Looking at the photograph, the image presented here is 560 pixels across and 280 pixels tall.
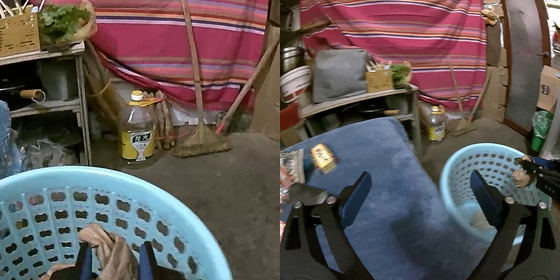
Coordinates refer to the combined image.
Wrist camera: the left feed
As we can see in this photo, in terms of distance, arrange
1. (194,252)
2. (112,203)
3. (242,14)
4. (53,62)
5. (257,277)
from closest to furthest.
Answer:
(194,252), (112,203), (257,277), (53,62), (242,14)

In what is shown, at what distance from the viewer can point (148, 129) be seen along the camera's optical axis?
1098 millimetres

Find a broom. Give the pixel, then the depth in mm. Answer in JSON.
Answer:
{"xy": [199, 135], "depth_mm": 1288}

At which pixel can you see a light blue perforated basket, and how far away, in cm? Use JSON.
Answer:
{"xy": [15, 209], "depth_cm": 23.1}

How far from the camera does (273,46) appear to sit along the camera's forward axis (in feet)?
4.236

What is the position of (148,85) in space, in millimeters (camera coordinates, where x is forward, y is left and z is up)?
(1275, -46, 277)

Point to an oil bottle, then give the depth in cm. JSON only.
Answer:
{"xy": [138, 131], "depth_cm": 107.9}

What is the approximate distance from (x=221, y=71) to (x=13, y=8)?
1.057m

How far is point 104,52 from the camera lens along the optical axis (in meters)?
1.167

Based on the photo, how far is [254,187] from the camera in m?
1.062

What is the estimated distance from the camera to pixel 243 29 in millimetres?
1227

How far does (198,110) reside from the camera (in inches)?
51.93

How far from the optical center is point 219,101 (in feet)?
4.581

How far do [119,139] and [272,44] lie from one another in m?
1.071

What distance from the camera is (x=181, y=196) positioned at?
3.258ft

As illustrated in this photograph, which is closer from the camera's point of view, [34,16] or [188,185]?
[34,16]

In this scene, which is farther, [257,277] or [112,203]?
[257,277]

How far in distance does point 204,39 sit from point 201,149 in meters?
0.573

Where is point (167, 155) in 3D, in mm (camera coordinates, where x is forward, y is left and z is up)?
(1242, -134, -74)

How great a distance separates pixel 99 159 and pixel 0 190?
3.100 feet

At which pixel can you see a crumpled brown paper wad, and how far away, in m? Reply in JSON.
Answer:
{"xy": [118, 279], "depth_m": 0.104}
